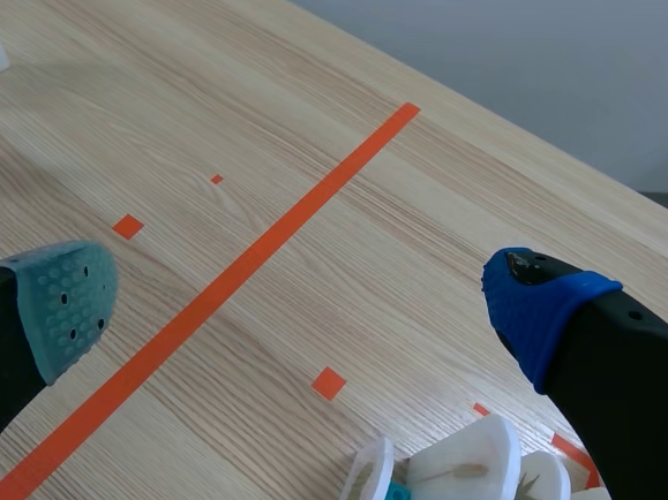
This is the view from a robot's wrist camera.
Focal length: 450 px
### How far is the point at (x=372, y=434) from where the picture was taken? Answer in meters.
About 0.328 m.

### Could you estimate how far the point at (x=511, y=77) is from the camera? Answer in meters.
About 1.091 m.

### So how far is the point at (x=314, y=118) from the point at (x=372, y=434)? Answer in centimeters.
About 33.1 cm.

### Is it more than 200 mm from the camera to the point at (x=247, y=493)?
Yes.

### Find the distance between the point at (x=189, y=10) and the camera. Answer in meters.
About 0.571 m.

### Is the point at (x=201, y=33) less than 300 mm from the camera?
No.

